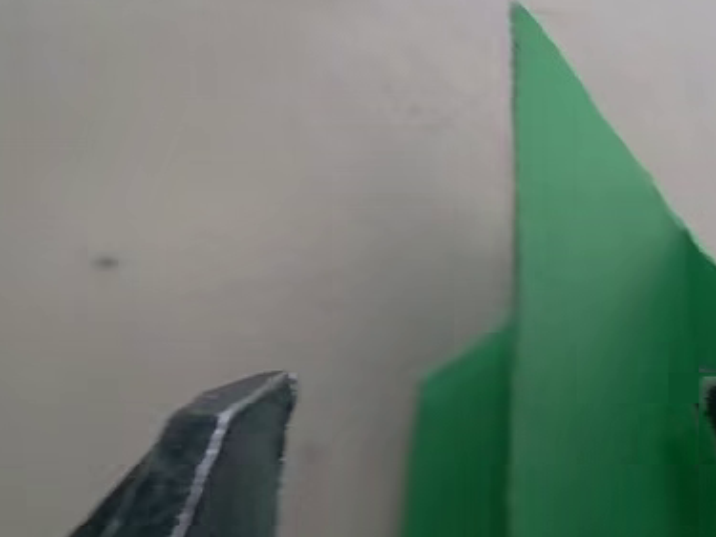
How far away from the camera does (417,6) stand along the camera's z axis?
0.616 feet

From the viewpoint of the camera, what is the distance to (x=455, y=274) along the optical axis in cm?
15.1

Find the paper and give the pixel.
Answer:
(581, 427)

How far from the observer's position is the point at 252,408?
8.6 cm

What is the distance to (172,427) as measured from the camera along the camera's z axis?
0.260ft

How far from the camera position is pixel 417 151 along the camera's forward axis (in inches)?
6.54

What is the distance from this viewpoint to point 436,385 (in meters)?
0.13

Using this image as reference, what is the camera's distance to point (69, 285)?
137mm
